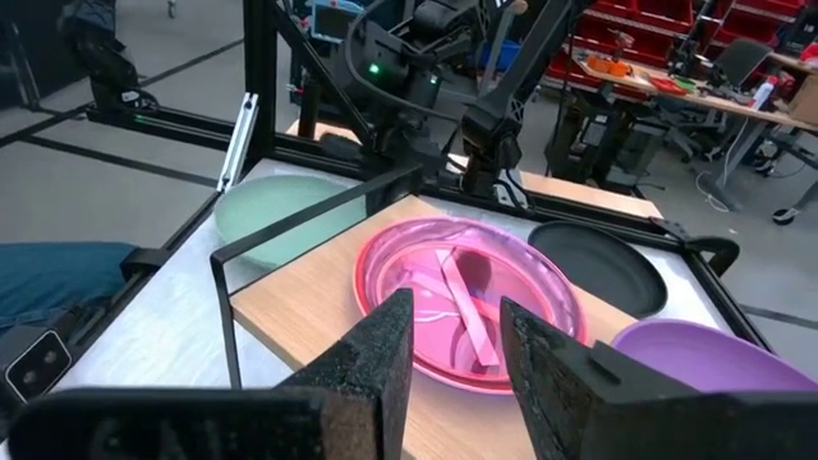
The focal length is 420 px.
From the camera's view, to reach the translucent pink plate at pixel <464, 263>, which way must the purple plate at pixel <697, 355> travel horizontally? left
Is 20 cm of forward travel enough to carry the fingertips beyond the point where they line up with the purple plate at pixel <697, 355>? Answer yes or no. Yes.
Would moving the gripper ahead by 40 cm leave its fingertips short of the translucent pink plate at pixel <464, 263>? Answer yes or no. No.
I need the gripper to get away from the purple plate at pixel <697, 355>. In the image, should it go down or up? up
